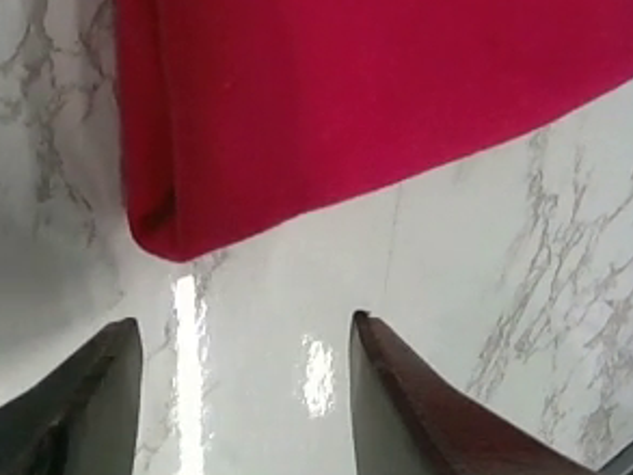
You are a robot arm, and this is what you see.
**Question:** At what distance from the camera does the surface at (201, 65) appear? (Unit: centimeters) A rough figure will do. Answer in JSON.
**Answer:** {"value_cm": 13}

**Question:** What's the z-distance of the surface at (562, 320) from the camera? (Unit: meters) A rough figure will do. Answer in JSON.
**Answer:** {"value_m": 0.32}

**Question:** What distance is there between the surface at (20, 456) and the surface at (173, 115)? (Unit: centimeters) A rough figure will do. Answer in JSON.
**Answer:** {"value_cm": 6}

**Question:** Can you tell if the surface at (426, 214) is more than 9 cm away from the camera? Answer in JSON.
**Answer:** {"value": true}

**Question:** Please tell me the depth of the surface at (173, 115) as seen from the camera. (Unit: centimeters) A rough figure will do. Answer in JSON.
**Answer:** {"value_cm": 13}

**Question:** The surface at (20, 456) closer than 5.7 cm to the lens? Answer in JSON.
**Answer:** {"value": false}

